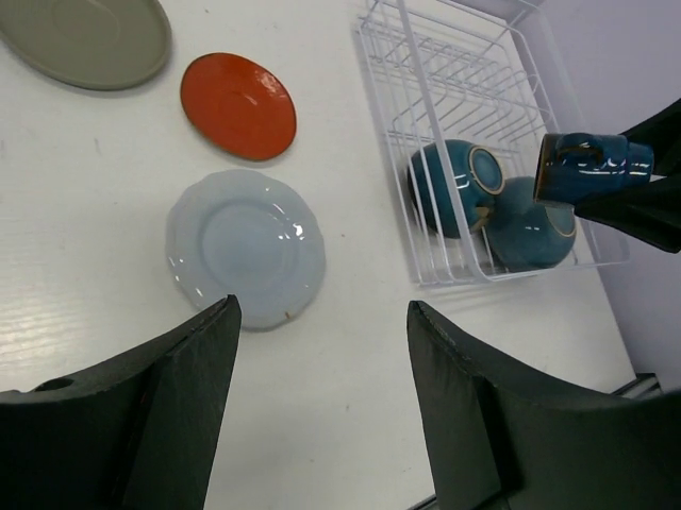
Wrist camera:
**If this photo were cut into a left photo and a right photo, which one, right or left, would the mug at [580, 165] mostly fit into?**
Right

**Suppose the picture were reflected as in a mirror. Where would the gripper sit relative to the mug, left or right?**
Right

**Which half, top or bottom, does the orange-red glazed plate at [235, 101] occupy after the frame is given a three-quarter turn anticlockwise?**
Top

